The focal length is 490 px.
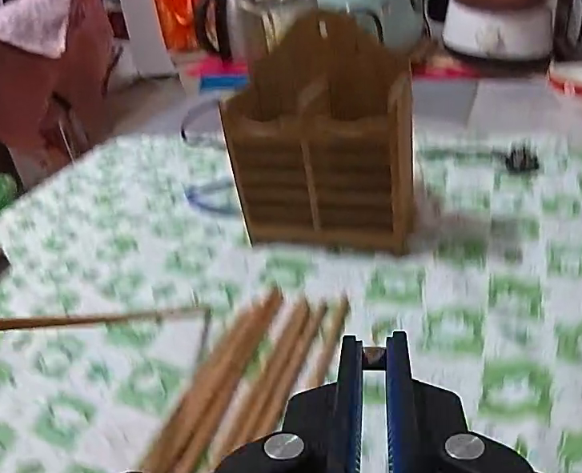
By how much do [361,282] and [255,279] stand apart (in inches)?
3.47

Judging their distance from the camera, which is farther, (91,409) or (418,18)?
(418,18)

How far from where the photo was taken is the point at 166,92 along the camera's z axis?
2541mm

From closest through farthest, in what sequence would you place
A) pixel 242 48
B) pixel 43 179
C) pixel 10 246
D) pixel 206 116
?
pixel 10 246 < pixel 206 116 < pixel 242 48 < pixel 43 179

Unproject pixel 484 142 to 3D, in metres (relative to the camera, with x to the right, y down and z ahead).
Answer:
(0.236, -0.116, 0.565)

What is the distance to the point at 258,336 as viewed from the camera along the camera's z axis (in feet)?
1.13

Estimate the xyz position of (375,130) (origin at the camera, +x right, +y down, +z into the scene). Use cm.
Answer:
(6.1, -7.8, 35.0)

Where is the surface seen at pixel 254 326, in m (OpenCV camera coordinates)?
(-0.027, 0.064, 0.354)

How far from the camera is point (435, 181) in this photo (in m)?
0.50

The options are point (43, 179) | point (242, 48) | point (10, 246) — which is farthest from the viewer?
point (43, 179)

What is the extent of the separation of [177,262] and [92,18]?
1.91m

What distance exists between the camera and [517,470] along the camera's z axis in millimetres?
62

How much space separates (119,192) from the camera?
1.970ft

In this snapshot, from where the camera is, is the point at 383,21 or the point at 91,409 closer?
the point at 91,409

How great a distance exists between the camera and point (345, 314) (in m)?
0.35

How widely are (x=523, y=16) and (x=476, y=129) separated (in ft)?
1.09

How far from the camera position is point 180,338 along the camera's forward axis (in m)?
0.36

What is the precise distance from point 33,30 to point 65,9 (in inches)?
7.84

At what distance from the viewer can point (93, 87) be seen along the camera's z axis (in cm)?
211.3

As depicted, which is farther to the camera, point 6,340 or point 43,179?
point 43,179

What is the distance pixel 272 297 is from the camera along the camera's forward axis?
14.88 inches

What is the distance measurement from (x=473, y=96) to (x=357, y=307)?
1.854 ft

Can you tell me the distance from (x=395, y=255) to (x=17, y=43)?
171.5cm
